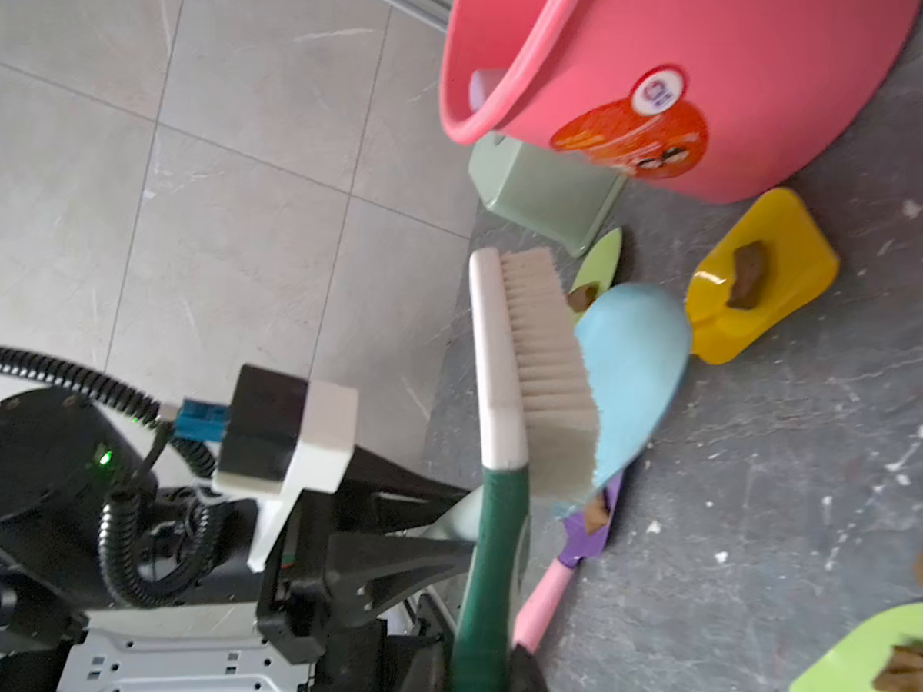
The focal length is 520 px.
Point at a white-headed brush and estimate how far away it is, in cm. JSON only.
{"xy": [551, 365], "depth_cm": 12.3}
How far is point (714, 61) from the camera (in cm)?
22.6
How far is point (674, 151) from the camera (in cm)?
26.6
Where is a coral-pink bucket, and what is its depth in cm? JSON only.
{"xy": [773, 37], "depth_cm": 22.5}
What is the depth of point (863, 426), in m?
0.23
